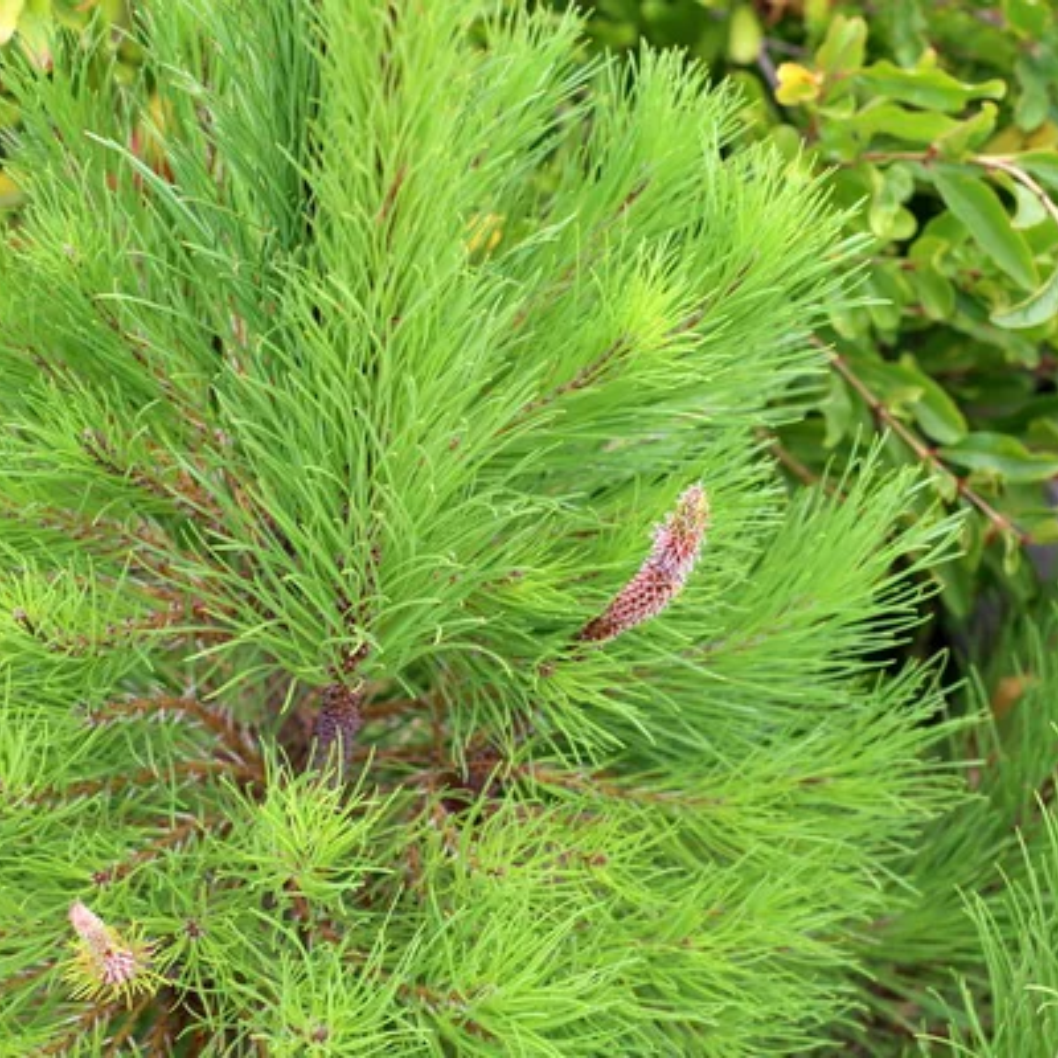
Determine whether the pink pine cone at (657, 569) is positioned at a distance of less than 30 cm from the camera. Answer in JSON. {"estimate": false}
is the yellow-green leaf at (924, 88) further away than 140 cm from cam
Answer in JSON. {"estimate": false}
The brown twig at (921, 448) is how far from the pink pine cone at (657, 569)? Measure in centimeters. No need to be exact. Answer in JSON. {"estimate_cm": 26}
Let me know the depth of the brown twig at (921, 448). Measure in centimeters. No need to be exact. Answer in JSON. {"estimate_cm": 91}
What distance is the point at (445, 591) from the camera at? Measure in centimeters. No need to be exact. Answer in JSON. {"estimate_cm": 68}
